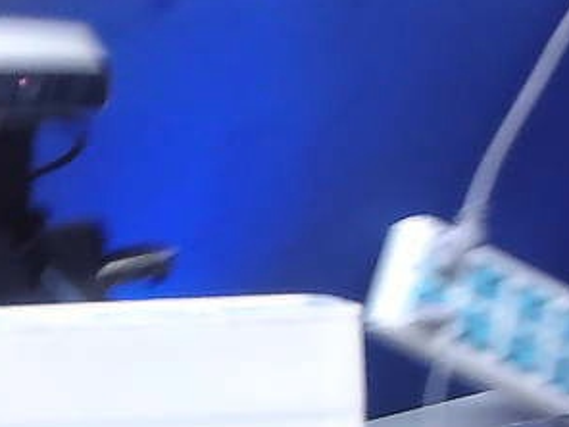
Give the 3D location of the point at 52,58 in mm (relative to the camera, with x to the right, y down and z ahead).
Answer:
(-74, -49, 275)

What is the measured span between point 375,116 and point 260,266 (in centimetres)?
14.9

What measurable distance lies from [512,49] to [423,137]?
93mm

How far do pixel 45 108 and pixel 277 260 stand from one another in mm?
429

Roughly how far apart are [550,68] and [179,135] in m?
0.30

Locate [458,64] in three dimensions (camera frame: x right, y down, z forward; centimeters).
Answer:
(13.1, -11.3, 67.4)

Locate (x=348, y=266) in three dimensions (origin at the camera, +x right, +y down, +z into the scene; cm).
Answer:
(5.3, 4.4, 72.4)

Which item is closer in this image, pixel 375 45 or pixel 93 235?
pixel 93 235

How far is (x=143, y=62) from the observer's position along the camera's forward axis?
59.9cm

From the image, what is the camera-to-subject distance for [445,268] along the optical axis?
0.67 meters

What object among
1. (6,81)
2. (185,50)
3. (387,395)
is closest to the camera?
(6,81)

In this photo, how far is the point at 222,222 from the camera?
0.67 metres

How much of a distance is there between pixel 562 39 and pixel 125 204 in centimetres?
35.6

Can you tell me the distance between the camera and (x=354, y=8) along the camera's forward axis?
2.066 feet

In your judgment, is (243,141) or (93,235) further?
(243,141)

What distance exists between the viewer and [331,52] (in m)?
0.64

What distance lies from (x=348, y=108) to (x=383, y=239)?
121 millimetres

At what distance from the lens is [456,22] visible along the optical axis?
2.160 ft

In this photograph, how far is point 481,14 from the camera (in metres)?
0.66

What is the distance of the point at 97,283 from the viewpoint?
30.1cm

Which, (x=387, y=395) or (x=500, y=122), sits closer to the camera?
(x=500, y=122)

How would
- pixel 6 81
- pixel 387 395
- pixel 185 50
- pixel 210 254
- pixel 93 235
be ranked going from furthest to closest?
pixel 387 395, pixel 210 254, pixel 185 50, pixel 93 235, pixel 6 81

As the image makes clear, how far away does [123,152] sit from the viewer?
62.1cm
